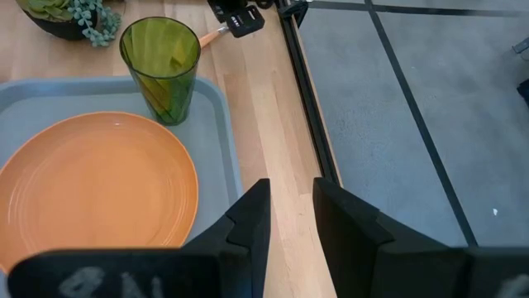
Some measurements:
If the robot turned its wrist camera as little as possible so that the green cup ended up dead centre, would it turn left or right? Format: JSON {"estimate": "left"}
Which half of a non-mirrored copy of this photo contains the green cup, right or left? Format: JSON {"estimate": "left"}
